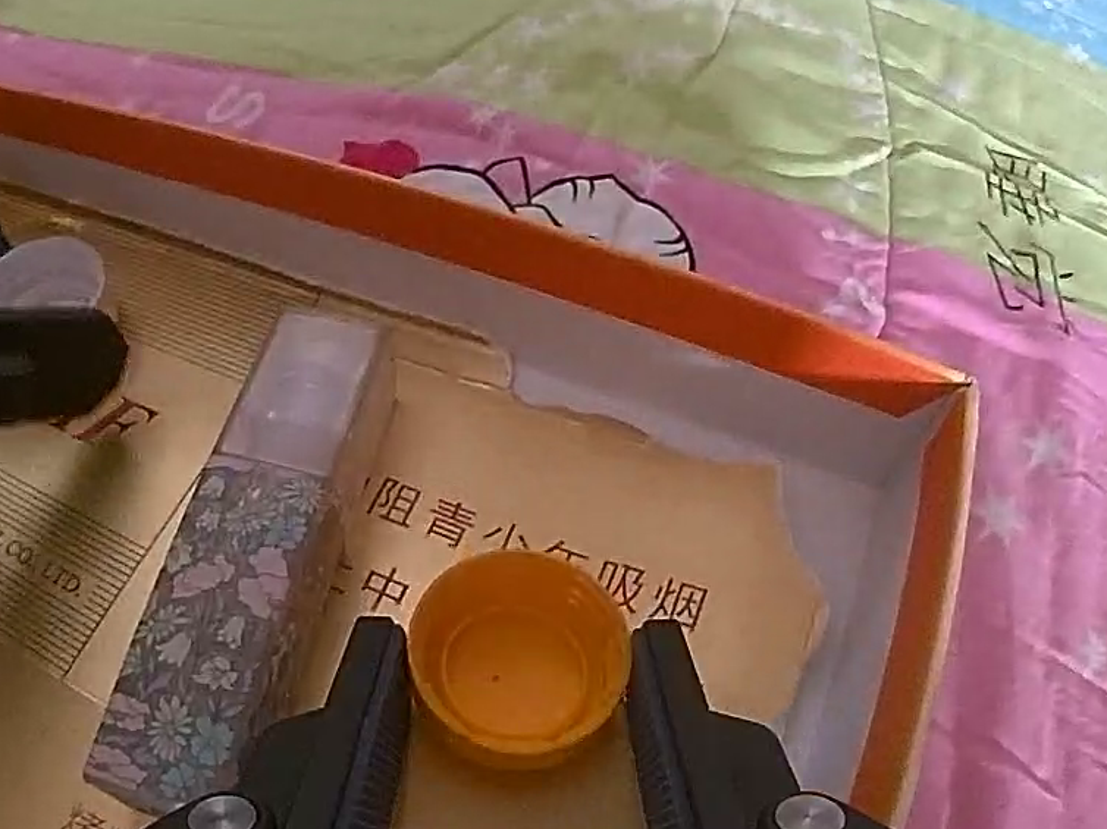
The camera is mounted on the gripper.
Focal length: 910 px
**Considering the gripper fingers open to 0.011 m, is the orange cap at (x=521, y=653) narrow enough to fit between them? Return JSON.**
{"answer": false}

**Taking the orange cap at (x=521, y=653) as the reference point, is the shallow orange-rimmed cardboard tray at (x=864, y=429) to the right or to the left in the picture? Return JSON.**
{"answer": "right"}

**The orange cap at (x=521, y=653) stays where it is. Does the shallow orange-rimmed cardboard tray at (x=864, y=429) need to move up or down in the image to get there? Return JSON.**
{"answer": "down"}

